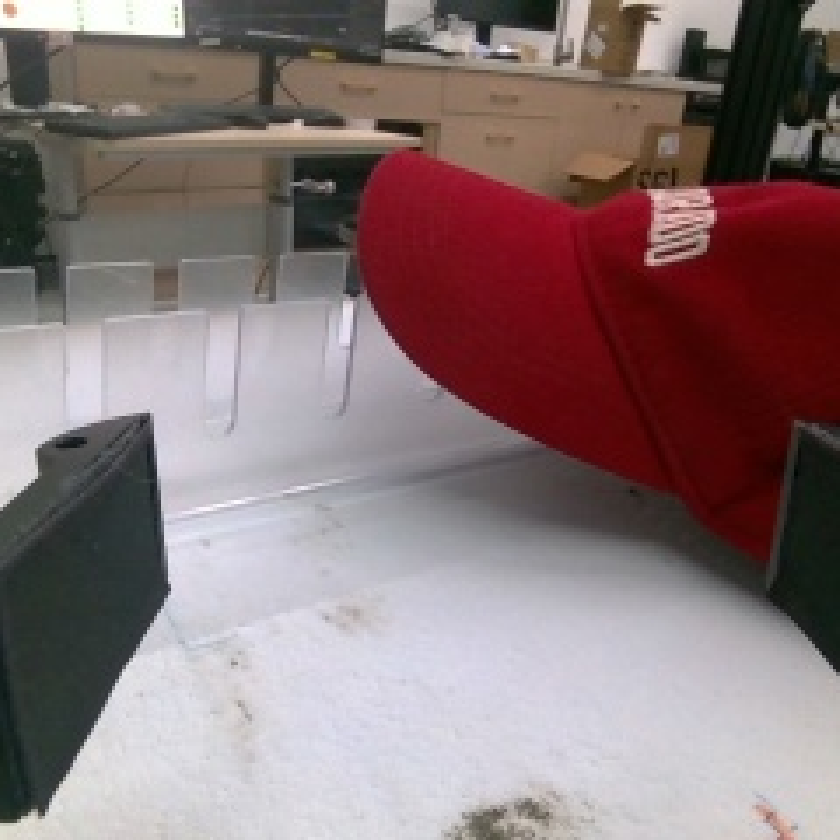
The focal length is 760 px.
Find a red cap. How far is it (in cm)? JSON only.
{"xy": [775, 316], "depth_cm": 21.7}
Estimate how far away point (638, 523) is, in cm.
26.1
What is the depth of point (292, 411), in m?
0.247
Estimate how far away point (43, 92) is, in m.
1.631
